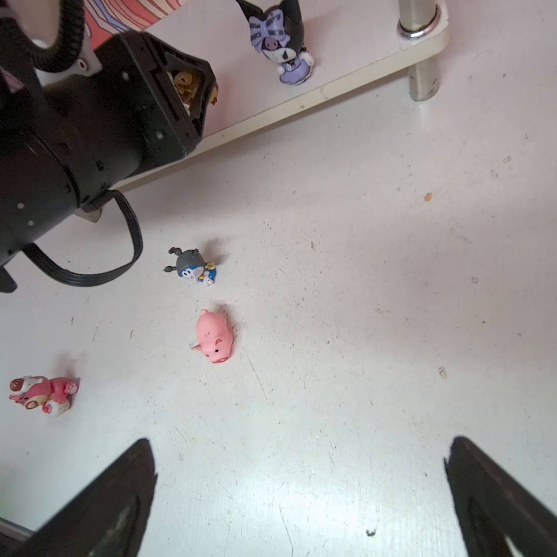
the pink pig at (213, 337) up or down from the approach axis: down
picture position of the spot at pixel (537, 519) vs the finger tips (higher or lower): lower
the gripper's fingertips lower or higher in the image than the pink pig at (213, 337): lower
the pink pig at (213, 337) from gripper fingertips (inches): 8.9
